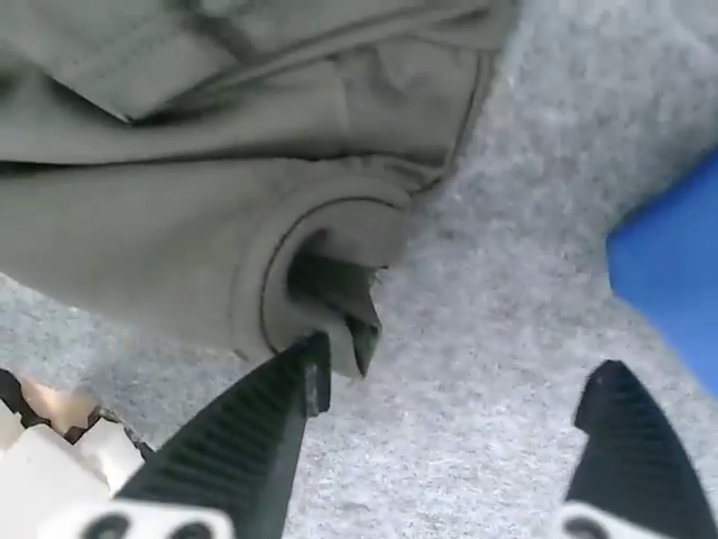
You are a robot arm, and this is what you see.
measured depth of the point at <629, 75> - 12.9 centimetres.
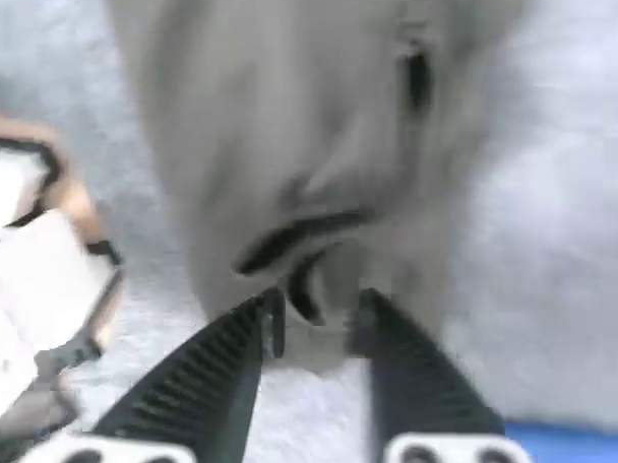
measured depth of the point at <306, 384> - 25.5 centimetres.
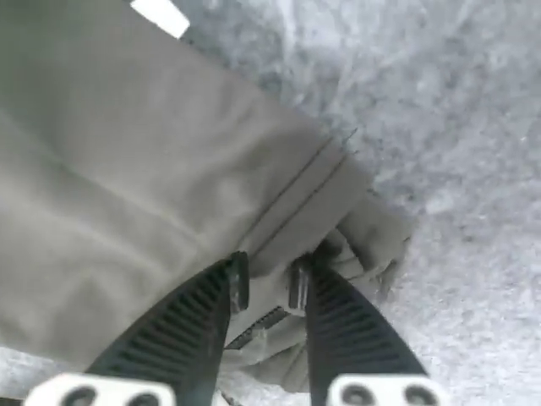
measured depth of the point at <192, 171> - 14.1 centimetres.
